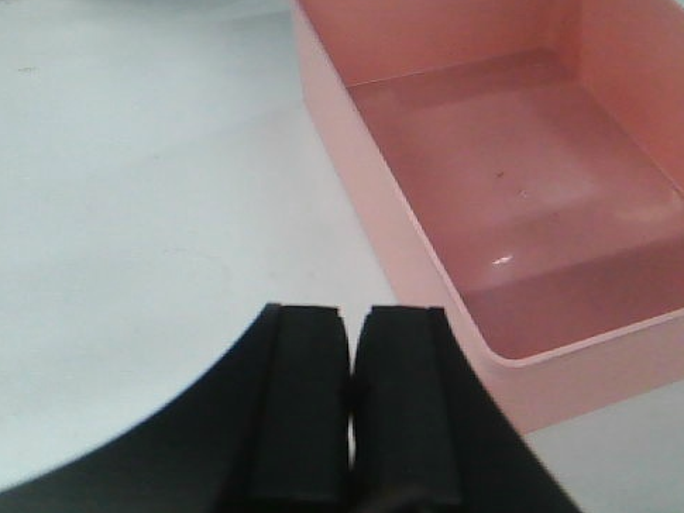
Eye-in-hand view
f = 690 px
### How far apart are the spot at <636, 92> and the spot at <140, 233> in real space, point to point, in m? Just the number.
0.340

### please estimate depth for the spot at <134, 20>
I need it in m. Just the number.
0.539

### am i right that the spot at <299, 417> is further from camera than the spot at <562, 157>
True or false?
False

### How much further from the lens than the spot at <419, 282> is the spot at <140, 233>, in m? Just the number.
0.085

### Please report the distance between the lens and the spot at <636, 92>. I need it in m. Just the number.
0.469

